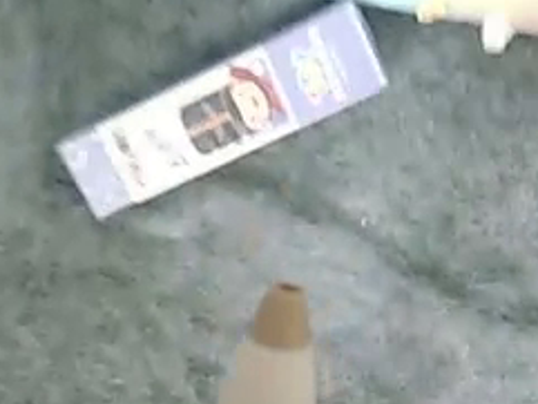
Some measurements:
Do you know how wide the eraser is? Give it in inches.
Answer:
0.7 inches
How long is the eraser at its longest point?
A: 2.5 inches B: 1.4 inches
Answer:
A
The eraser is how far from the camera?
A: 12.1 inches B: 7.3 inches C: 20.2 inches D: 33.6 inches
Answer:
B
